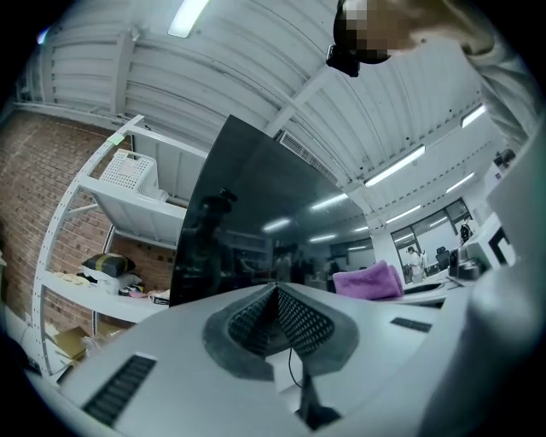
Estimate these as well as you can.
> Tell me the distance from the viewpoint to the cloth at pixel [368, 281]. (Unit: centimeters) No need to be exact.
about 11 centimetres
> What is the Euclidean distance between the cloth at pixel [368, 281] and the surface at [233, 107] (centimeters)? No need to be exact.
about 184 centimetres
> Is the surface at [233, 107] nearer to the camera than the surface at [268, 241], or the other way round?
the surface at [268, 241]
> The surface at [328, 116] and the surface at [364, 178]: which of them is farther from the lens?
the surface at [364, 178]
